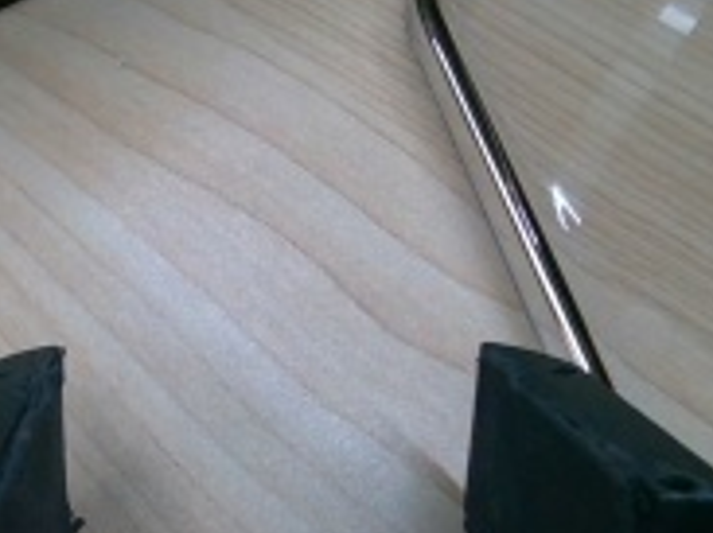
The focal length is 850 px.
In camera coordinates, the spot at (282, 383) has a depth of 4.6 inches.
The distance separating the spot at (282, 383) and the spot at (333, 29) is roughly 3.0 inches.
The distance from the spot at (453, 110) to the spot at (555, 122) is 0.7 inches.
